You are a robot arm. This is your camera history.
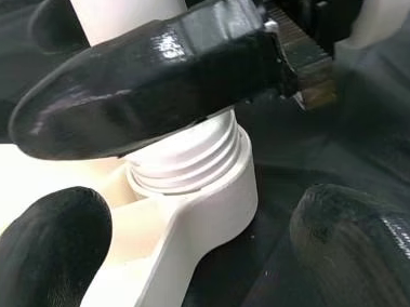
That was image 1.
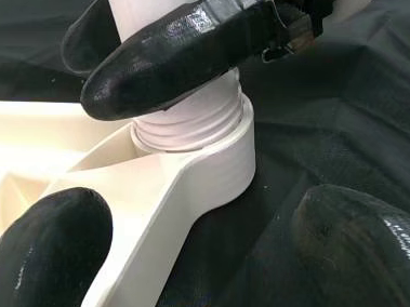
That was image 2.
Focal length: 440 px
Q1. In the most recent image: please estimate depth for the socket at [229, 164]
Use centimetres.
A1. About 18.9 cm

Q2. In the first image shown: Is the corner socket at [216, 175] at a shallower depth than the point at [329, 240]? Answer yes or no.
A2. No

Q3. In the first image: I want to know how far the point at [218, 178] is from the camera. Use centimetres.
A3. About 18.1 cm

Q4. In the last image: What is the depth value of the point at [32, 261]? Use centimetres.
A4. About 6.6 cm

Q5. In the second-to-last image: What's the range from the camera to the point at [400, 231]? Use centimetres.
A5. About 7.1 cm

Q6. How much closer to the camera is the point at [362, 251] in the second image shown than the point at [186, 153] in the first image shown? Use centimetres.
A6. 9.8 cm

